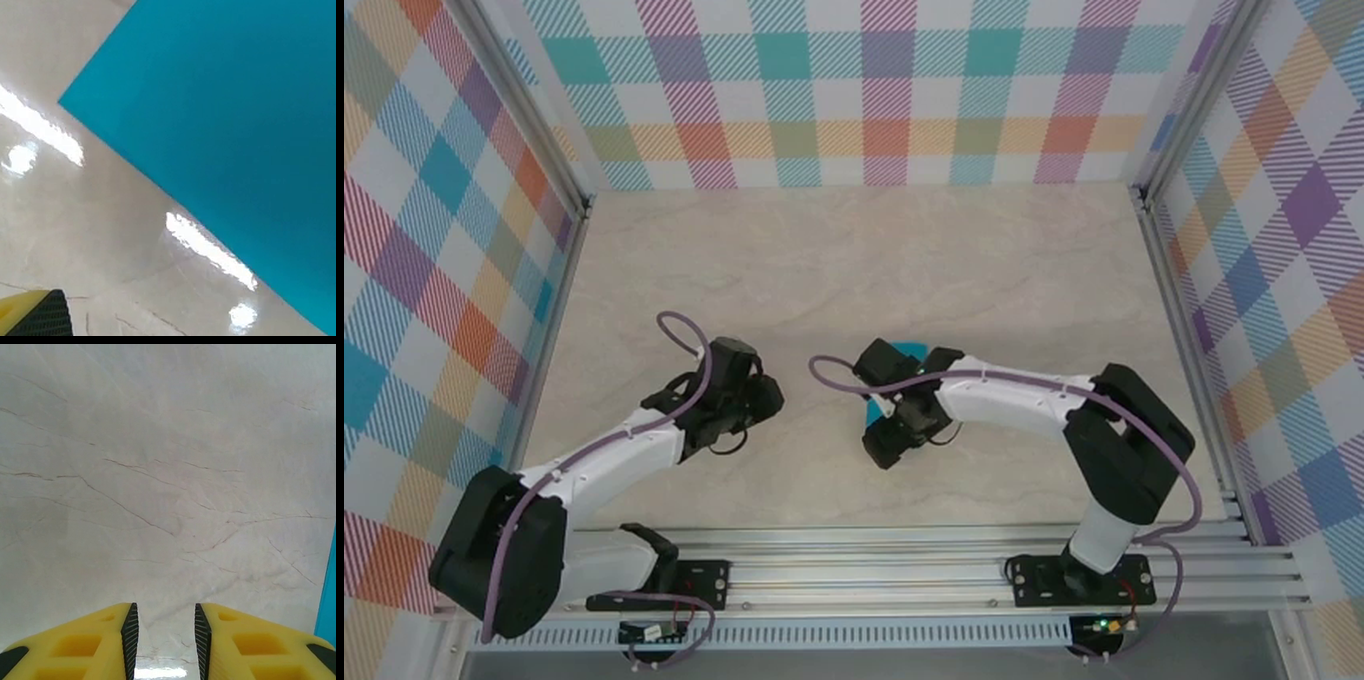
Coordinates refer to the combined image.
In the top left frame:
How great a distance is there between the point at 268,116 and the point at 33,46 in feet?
0.185

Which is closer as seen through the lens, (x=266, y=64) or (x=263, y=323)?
(x=266, y=64)

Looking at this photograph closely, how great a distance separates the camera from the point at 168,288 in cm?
12.6

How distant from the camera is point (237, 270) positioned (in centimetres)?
12.1

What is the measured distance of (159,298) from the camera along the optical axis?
0.128 m

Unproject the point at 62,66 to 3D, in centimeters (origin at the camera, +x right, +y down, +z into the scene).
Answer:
(-2.4, -2.4, 11.0)

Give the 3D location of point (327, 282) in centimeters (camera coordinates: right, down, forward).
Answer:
(4.1, 2.9, 11.6)

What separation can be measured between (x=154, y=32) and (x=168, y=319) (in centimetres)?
7.7

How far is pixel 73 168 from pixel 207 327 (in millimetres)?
56

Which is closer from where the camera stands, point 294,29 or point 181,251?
point 294,29

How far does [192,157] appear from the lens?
11.1cm

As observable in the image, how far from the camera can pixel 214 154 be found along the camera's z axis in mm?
109

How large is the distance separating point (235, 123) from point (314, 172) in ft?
0.073

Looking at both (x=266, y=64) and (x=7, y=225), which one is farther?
(x=7, y=225)

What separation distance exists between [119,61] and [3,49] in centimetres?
2.8

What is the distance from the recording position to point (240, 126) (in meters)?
0.106

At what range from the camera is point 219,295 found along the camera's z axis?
12.5 centimetres

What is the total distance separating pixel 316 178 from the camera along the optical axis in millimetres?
107

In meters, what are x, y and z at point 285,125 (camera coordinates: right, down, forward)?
(0.027, -0.010, 0.104)

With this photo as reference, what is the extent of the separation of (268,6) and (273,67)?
0.044ft

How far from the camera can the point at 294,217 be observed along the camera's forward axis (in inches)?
4.38
